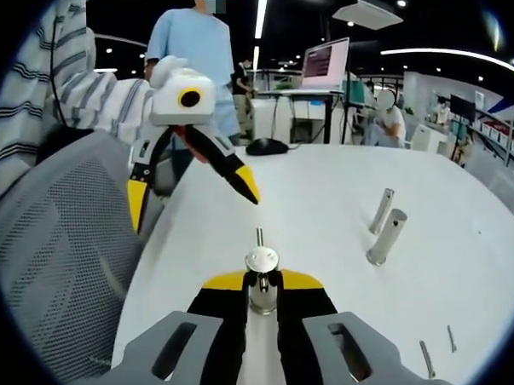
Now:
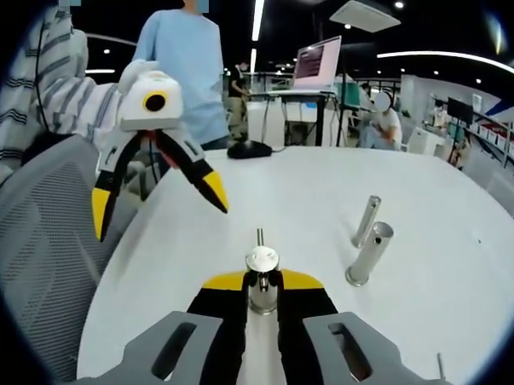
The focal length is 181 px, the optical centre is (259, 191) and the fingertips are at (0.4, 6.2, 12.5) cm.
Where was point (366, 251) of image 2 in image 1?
[384, 235]
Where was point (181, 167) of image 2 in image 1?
[211, 161]
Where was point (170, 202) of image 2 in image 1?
[194, 197]
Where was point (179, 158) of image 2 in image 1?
[210, 152]
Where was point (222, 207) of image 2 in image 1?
[253, 199]
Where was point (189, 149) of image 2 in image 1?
[220, 144]
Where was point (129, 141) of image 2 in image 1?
[161, 135]
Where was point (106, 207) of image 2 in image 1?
[144, 198]
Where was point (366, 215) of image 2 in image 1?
[382, 205]
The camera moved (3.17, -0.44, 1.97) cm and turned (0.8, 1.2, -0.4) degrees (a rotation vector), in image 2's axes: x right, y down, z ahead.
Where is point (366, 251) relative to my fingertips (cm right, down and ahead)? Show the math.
Same point in image 1: (384, 235)
Lens distortion: too large to triangulate
Depth by eye ≈ 12.2 cm
Right of the camera ≈ 8.7 cm
Down from the camera ≈ 4.9 cm
Offset = (right, down, depth) - fingertips = (8.7, 4.9, 12.2) - (0.4, 6.2, 12.5) = (8.3, -1.3, -0.3) cm
Between the fingers? no
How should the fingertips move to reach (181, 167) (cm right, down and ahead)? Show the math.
Same point in image 1: (211, 161)
Lens distortion: too large to triangulate
Depth by eye ≈ 19.7 cm
Right of the camera ≈ -9.1 cm
Down from the camera ≈ -2.8 cm
Offset = (right, down, depth) - fingertips = (-9.1, -2.8, 19.7) - (0.4, 6.2, 12.5) = (-9.5, -9.0, 7.2) cm
Between the fingers? no
